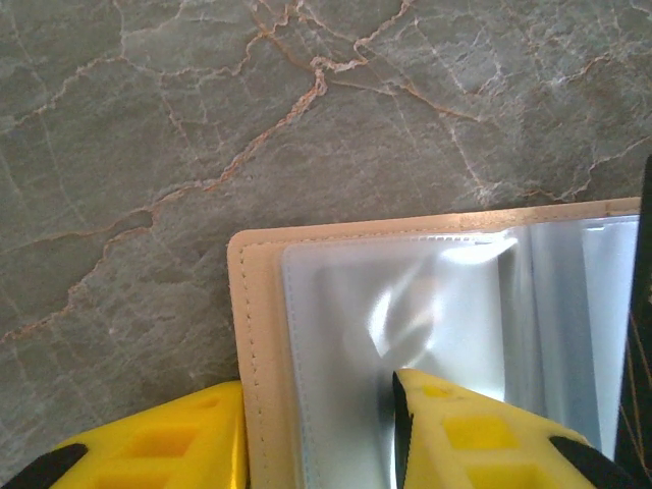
<question>Between the wallet at x=501, y=303 and the image centre, which has the smaller pixel x-coordinate, the centre or the object?</question>
<answer>the centre</answer>
<question>Which way should the wallet at x=501, y=303 slide to get farther from the centre of the photo, right or left?</question>
<answer>right</answer>
